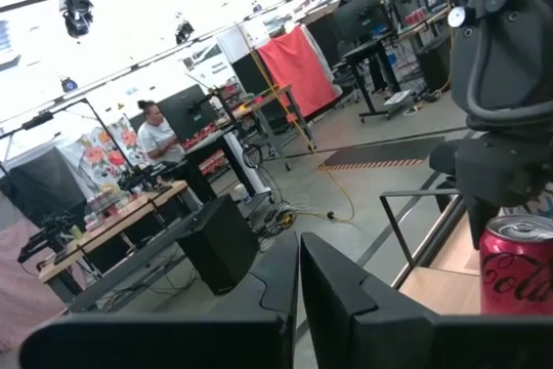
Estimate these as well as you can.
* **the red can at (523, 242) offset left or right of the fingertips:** Right 7.9 inches
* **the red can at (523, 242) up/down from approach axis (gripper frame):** Down 3.2 inches
